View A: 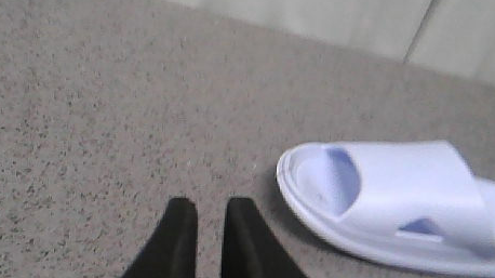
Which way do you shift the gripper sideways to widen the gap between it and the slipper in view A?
Left
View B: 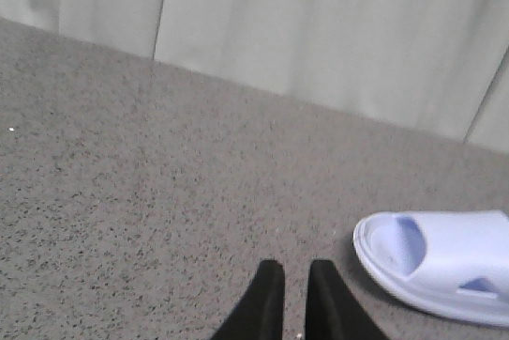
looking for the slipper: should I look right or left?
Right
